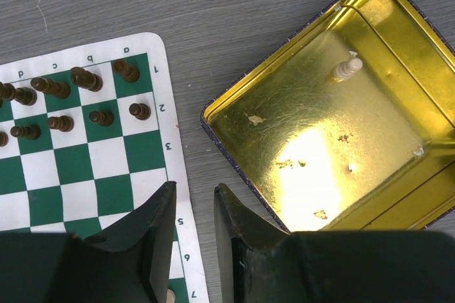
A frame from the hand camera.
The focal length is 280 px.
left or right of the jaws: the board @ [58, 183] Left.
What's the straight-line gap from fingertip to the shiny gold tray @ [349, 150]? 17.2 cm.
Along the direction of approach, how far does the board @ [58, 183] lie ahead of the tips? 7.6 cm.
